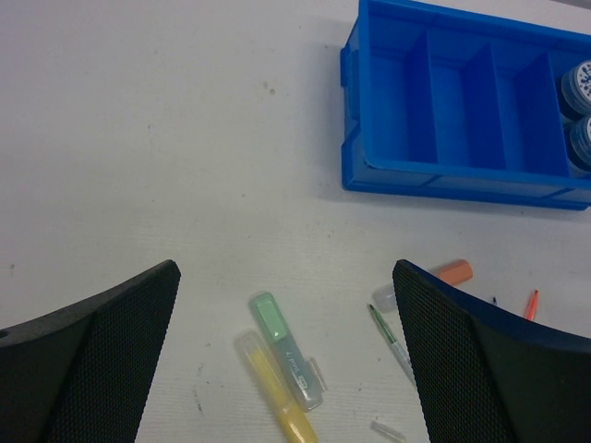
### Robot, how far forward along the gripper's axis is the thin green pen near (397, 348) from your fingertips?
about 2.8 inches

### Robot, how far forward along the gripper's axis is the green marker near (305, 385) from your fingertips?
about 1.4 inches

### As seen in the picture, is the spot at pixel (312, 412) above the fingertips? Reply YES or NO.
NO

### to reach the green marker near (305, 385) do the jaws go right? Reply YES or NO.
YES

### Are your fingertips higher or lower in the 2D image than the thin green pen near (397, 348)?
higher

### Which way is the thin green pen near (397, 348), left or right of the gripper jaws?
right

